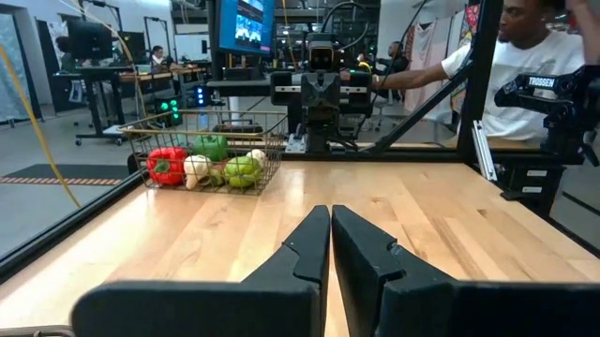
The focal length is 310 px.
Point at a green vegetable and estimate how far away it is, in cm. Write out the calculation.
Position in the image: (242, 168)
Endpoints: (224, 171), (261, 171)
Span in pixels = 261 − 224 = 37 px
True span ≈ 6.9 cm
Distance from the camera = focal length × true span ÷ span in pixels = 310 × 6.9 ÷ 37 = 57.8 cm
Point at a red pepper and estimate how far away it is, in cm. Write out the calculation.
Position in the image: (167, 157)
Endpoints: (166, 147), (166, 184)
Span in pixels = 184 − 147 = 37 px
True span ≈ 7.4 cm
Distance from the camera = focal length × true span ÷ span in pixels = 310 × 7.4 ÷ 37 = 62.0 cm
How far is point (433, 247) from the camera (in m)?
0.411
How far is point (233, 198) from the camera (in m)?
0.555
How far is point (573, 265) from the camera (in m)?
0.374
